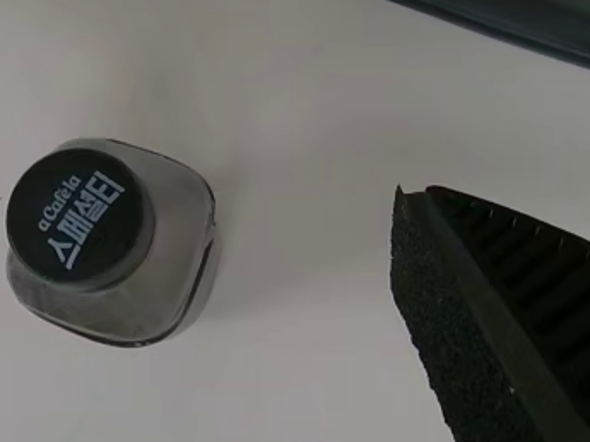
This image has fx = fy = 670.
> Confirm or deny: the black cap is wider than 6 cm. Reply YES or NO.
NO
